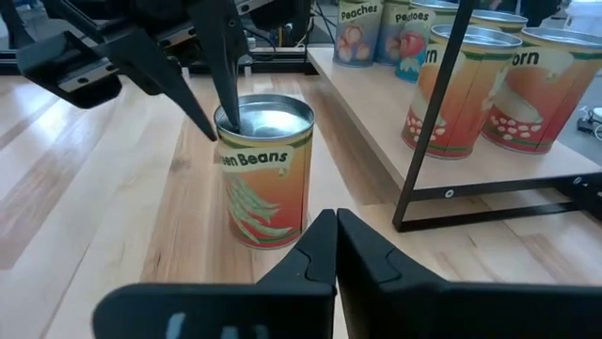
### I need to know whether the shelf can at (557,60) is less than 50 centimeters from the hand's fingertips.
yes

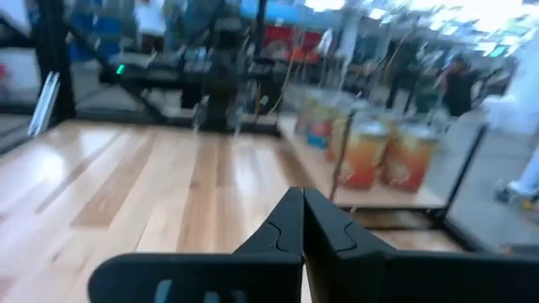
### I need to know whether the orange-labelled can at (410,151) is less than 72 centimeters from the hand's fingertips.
yes

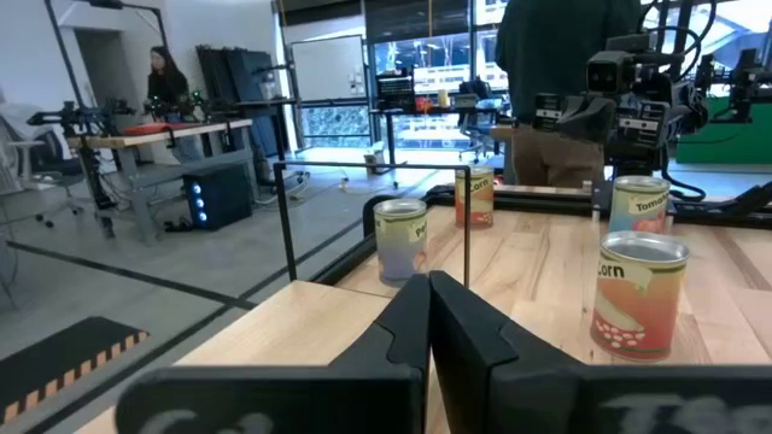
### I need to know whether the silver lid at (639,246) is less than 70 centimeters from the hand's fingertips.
yes

